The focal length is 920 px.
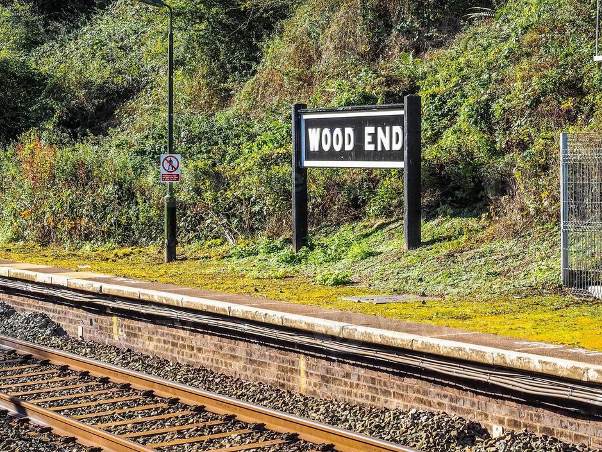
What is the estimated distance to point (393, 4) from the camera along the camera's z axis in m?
23.3

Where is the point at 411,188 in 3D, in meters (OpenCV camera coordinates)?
(1.88, -0.64, 15.61)

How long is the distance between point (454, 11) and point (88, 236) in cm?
1067

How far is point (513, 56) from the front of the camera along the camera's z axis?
18376mm

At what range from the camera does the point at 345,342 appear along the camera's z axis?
934cm

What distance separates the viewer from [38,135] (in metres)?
29.6

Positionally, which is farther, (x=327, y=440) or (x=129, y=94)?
(x=129, y=94)

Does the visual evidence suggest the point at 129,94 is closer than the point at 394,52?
No

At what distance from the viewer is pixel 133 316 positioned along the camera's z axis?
40.6 feet

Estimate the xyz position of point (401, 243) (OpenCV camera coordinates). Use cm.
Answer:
(179, 31, 1639)

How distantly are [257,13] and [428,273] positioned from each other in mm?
15923

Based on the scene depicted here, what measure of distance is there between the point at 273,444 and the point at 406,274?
7110 millimetres

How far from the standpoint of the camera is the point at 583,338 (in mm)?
9289

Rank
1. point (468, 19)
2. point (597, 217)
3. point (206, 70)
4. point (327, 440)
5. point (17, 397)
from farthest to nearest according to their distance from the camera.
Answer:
1. point (206, 70)
2. point (468, 19)
3. point (597, 217)
4. point (17, 397)
5. point (327, 440)

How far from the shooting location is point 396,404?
8712mm

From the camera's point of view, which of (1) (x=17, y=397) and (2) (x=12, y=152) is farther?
(2) (x=12, y=152)

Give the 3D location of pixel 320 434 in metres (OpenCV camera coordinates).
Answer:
(0.17, 1.79, 7.95)

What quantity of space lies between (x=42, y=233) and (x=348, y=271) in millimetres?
11283

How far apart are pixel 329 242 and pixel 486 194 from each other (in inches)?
126

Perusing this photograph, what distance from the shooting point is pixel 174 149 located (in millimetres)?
23873

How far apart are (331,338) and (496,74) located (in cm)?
1014

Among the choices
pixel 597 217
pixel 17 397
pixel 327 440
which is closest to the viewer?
pixel 327 440

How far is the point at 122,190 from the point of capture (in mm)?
22687
